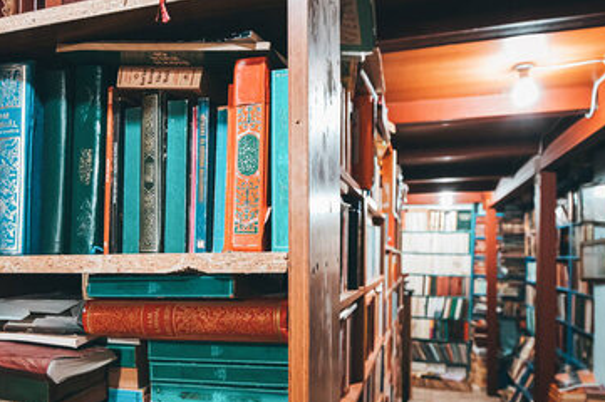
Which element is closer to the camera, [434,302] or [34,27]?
[34,27]

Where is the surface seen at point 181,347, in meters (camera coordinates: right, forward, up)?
(-0.21, 0.70, -0.25)

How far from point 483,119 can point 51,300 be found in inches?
105

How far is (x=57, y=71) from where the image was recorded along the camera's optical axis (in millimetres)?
759

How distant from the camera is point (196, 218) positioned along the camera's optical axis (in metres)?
0.69

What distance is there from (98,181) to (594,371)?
13.5ft

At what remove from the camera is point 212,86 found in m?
0.75

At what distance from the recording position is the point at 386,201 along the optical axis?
247 cm

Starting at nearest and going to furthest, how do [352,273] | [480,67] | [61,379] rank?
[61,379]
[352,273]
[480,67]

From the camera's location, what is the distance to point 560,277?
4572 mm

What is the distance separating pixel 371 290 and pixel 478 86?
156 centimetres

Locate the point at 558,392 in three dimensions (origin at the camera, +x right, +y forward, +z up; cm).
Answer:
(179, 314, -137)

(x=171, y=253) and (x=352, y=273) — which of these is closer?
(x=171, y=253)

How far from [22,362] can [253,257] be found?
0.38 meters

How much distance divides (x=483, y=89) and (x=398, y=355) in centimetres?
215

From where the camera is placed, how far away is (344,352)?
46.1 inches

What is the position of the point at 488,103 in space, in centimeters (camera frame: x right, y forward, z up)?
(108, 279, 56)

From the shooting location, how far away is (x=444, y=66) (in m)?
2.35

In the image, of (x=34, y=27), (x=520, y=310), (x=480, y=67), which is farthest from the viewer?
(x=520, y=310)

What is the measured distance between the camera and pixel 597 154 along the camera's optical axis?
371 centimetres

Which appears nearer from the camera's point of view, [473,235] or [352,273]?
[352,273]

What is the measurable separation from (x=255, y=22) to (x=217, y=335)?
0.51 m

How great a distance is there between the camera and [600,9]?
1.62 meters
